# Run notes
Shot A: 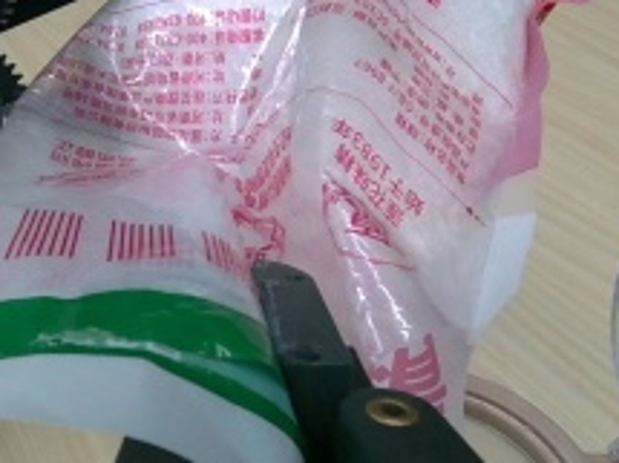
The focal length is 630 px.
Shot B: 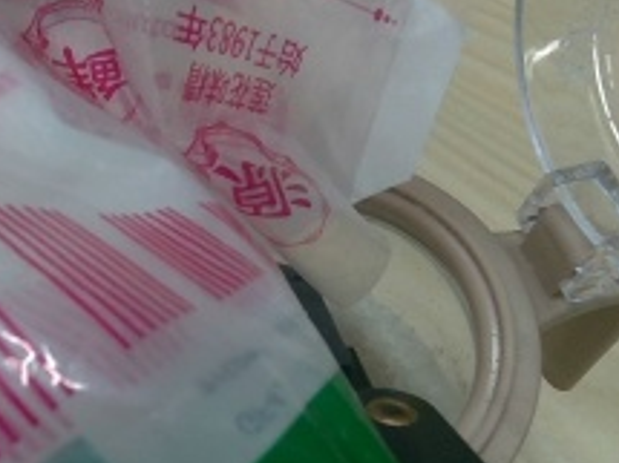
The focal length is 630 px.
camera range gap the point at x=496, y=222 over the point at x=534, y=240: 115 mm.
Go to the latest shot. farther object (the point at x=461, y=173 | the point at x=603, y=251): The point at x=461, y=173.
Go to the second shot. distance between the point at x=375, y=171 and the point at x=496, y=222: 121 mm.
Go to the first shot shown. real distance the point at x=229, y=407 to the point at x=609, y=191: 329 mm.
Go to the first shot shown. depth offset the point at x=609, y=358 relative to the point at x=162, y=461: 226 mm.
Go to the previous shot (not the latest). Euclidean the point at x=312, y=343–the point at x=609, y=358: 242 mm.
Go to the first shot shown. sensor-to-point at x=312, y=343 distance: 85 mm.
